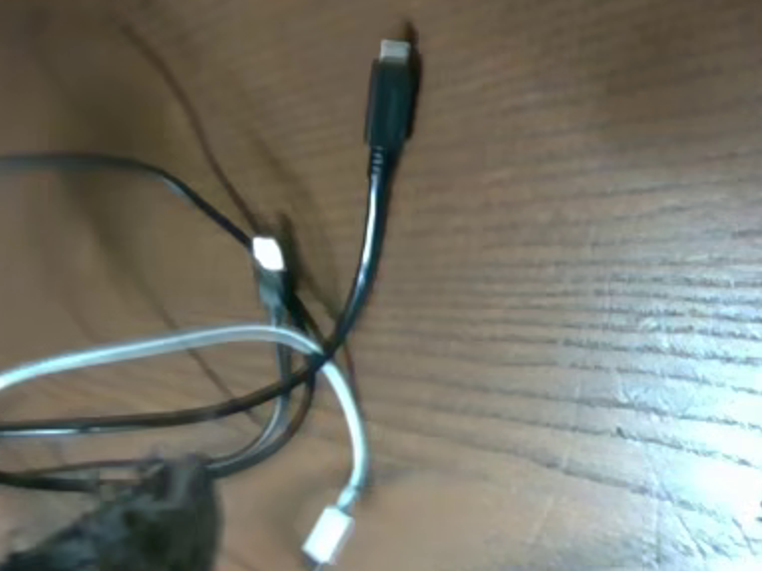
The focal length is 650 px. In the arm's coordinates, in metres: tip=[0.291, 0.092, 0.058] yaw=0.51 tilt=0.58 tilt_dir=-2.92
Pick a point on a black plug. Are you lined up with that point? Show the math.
Black plug: pixel (391, 90)
Going straight down, the gripper lands at: (642, 360)
Error right in the image ≈ -0.068 m
Error up in the image ≈ 0.062 m
Image right, in the arm's axes = (cos(yaw), sin(yaw)) = (cos(0.51), sin(0.51)) = (0.873, 0.488)
Image up, in the arm's axes = (-sin(yaw), cos(yaw)) = (-0.488, 0.873)
Move = error right * image right + error up * image up = -0.068 * (0.873, 0.488) + 0.062 * (-0.488, 0.873) = (-0.090, 0.021) m
New position = tip + move = (0.291, 0.092) + (-0.090, 0.021) = (0.201, 0.113) m
Length of the move = sqrt((-0.090)^2 + 0.021^2) = 0.092 m
Lined up (within 0.02 m)? 0.092 >= 0.02, so no
